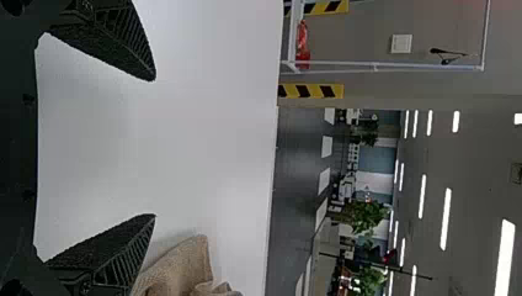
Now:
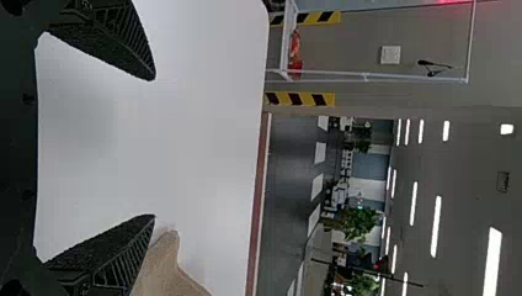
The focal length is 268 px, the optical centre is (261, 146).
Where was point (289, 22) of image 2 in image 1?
[296, 13]
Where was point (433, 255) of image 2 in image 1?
[443, 248]
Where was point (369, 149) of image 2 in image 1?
[376, 142]
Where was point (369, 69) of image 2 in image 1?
[380, 59]
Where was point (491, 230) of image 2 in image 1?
[504, 222]
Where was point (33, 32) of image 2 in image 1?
on the gripper
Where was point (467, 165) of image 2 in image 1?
[478, 157]
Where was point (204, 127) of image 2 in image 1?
[223, 114]
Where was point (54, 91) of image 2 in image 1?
[72, 68]
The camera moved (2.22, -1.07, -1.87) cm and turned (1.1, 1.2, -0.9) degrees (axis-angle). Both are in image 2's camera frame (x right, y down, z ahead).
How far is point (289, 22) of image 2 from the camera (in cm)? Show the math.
Same point in image 1: (296, 13)
Lens distortion: small
With the camera's turn undone = (296, 13) rotated by (-1.1, -1.2, 0.9) degrees = (292, 20)
Shift in x = 292 - 289 = 3 px, too small to triangulate
Depth ≈ 184.7 cm
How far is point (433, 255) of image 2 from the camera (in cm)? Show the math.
Same point in image 1: (443, 248)
Lens distortion: small
With the camera's turn undone = (443, 248) rotated by (-1.1, -1.2, 0.9) degrees = (435, 255)
Shift in x = 435 - 433 = 2 px, too small to triangulate
Depth ≈ 545.2 cm
